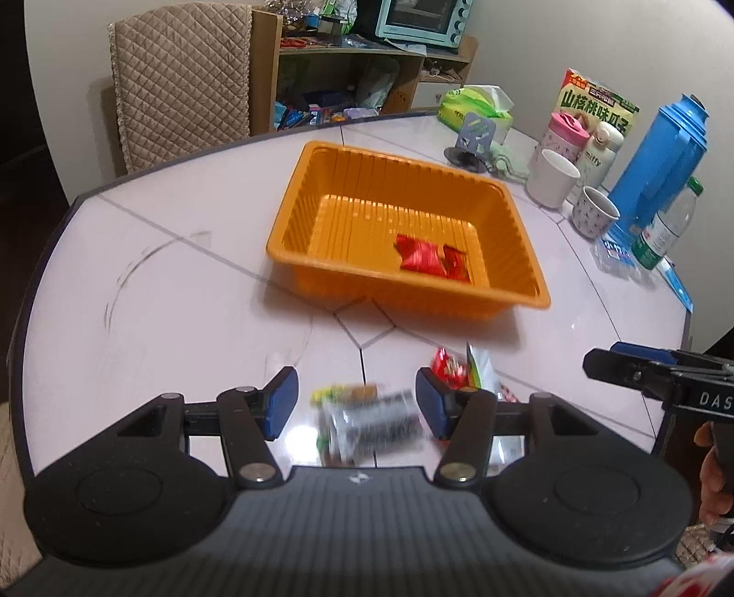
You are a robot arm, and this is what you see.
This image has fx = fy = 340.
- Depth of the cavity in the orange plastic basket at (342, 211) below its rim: 2.6 inches
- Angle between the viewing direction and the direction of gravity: 38 degrees
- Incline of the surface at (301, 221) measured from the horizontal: 75 degrees
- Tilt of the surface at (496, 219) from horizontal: 78 degrees
